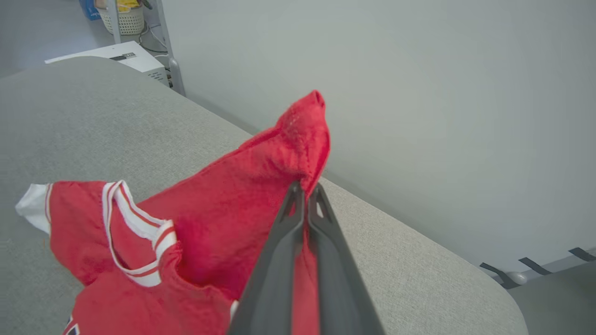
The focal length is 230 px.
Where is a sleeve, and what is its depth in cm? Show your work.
Location: (61, 207)
Opposite edges: (59, 182), (68, 268)
Size in the image = sqrt((68 - 59)^2 + (268 - 182)^2) = 86 px
Real size: about 9.4 cm
Depth = focal length * real size / size in the image = 230 * 9.4 / 86 = 25.1 cm
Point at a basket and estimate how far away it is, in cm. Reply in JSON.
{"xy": [131, 20], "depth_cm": 124.1}
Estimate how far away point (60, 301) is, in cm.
23.1
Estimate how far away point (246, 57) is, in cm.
58.8
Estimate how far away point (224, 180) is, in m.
0.142
